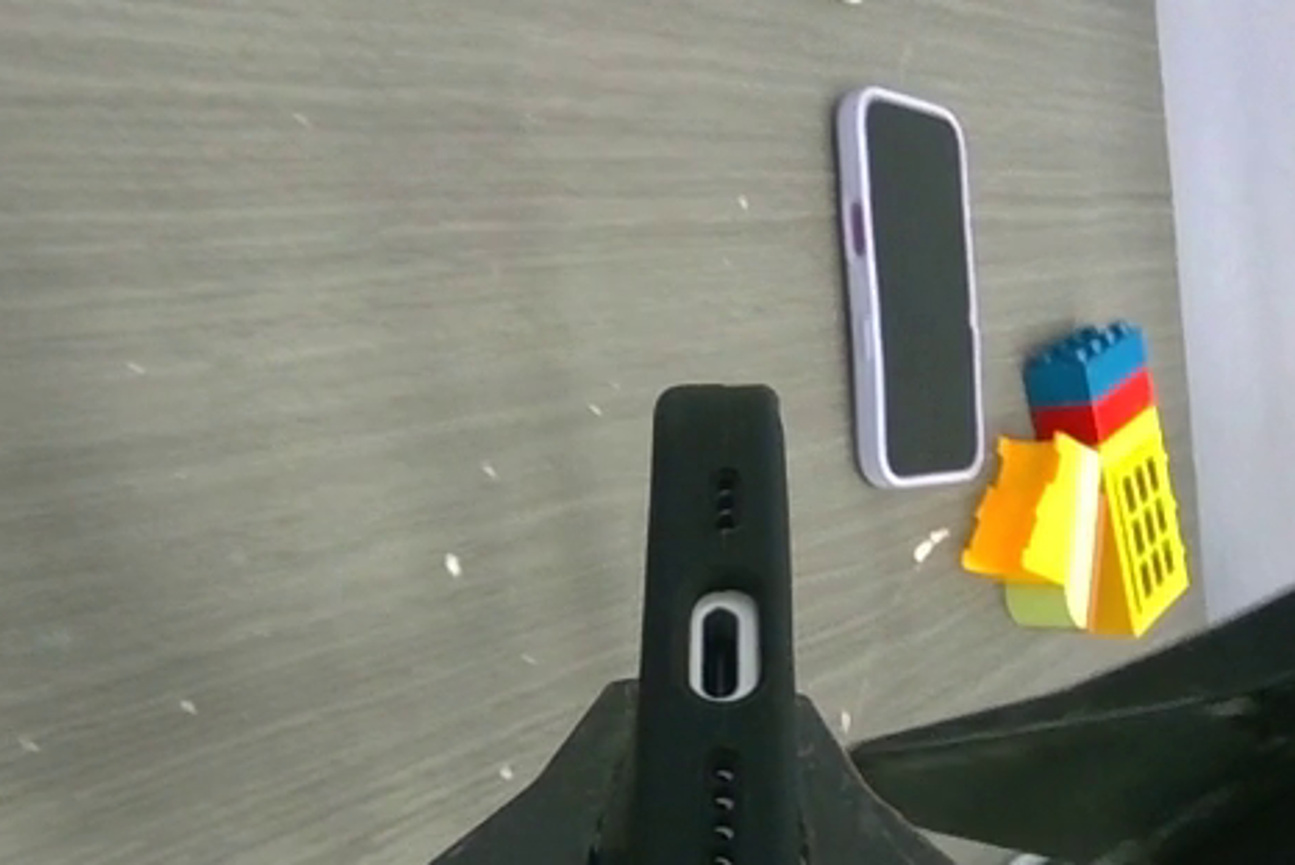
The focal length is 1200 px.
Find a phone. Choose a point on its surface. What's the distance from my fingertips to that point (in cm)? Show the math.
Where the fingertips would meet: pixel (693, 714), depth ≈ 14.9 cm
Phone: pixel (896, 132), depth ≈ 46.8 cm
Ahead = object depth - fingertip depth = 46.8 - 14.9 = 31.9 cm
Right of the fingertips ≈ 7.2 cm
Down from the fingertips ≈ -18.7 cm
Total distance = √(ahead² + right² + down²) = √(31.9² + 7.2² + (-18.7)²) = 37.7 cm
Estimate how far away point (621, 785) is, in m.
0.105
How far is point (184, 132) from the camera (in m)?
0.279
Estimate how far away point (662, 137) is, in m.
0.391
